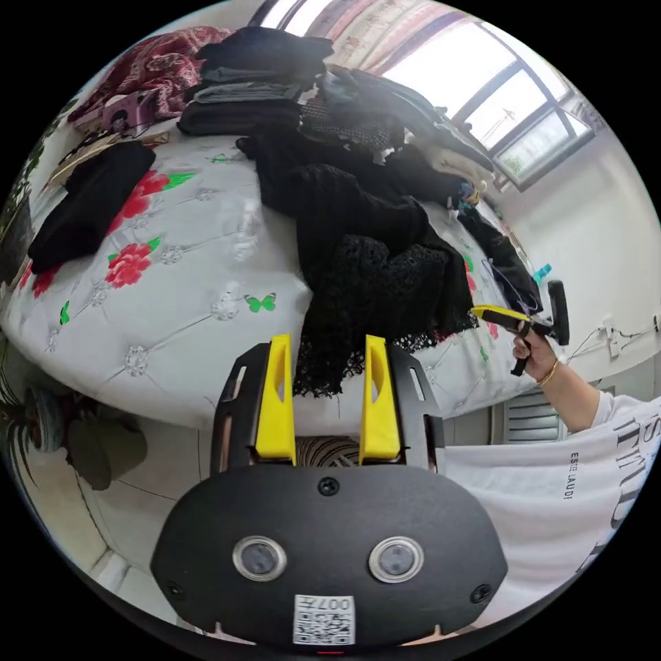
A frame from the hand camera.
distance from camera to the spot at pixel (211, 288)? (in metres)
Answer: Approximately 0.216 metres.
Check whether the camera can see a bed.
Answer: Yes.
